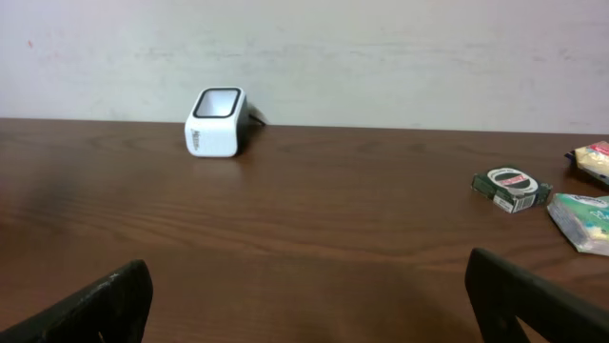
- camera-to-surface at <447, 204> distance (cm): 39.3
- camera-to-surface at <282, 306> distance (cm): 27.7
- camera-to-surface at <129, 68> distance (cm): 61.2
- camera-to-surface at <215, 265> distance (cm): 32.1
- camera-to-surface at <379, 30> distance (cm): 50.2
- camera-to-surface at <429, 49> distance (cm): 50.3
- real distance the surface at <129, 68> to the surface at <379, 30> (cm): 48.3
- the surface at <55, 21> z-depth (cm): 58.7
